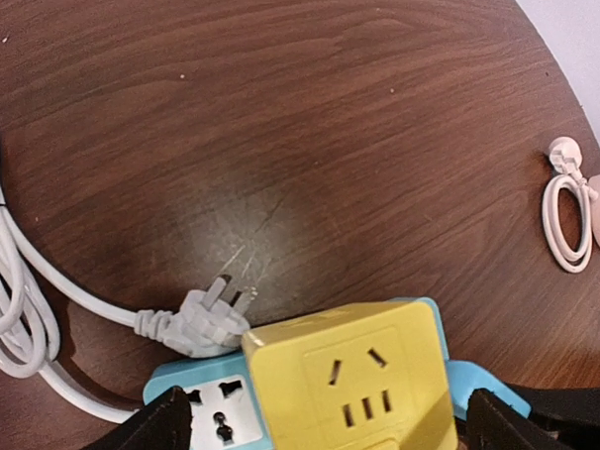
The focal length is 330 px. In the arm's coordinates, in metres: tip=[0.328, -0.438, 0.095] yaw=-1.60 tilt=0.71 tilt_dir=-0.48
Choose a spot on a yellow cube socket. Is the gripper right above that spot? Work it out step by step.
Yellow cube socket: at (350, 383)
Spot straight below the gripper: (329, 411)
Offset right in the picture ≈ 0.004 m
Offset up in the picture ≈ 0.010 m
Picture right, in the arm's axes = (cos(yaw), sin(yaw)) = (cos(-1.60), sin(-1.60)) = (-0.029, -1.000)
Picture up, in the arm's axes = (-sin(yaw), cos(yaw)) = (1.000, -0.029)
Move = offset right × picture right + offset up × picture up = 0.004 × (-0.029, -1.000) + 0.010 × (1.000, -0.029) = (0.010, -0.004) m
Goal = tip + move = (0.328, -0.438) + (0.010, -0.004) = (0.338, -0.442) m
Distance to move = √(0.010² + (-0.004)²) = 0.011 m
Lined up (within 0.02 m)? 0.011 < 0.02, so yes
